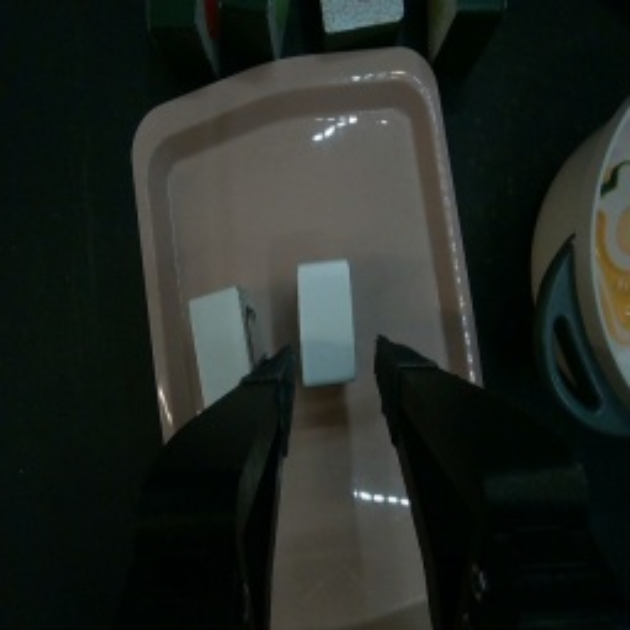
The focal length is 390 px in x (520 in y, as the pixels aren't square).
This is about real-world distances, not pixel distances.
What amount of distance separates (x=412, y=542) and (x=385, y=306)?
0.281ft

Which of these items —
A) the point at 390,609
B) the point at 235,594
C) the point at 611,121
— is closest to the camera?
the point at 235,594

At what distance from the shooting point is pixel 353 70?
7.22 inches

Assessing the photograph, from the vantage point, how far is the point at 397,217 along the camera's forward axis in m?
0.190

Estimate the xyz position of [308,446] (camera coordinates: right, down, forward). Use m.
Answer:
(-0.003, 0.047, 0.186)

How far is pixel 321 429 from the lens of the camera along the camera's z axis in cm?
18.6

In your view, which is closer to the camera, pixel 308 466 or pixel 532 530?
pixel 532 530

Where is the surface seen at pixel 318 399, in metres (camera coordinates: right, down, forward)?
(0.002, 0.030, 0.187)

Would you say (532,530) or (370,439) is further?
(370,439)

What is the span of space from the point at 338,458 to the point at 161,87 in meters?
0.165

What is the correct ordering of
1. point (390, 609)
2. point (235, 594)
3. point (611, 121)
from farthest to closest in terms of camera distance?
point (390, 609), point (611, 121), point (235, 594)

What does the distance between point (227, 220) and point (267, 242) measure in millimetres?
21

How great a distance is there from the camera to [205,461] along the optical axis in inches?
3.06

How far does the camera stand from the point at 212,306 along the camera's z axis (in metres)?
0.155

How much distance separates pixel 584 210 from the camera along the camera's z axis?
13.8 cm

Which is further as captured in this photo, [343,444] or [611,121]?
[343,444]

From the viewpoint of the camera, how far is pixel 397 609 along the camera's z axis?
182 mm

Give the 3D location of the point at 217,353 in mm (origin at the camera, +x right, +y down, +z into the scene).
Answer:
(-38, 11, 153)

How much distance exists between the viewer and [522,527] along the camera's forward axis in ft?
0.232

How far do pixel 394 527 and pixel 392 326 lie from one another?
0.072 m

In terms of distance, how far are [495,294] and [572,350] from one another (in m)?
0.050

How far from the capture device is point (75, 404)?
0.616ft

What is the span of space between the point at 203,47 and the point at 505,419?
0.163m
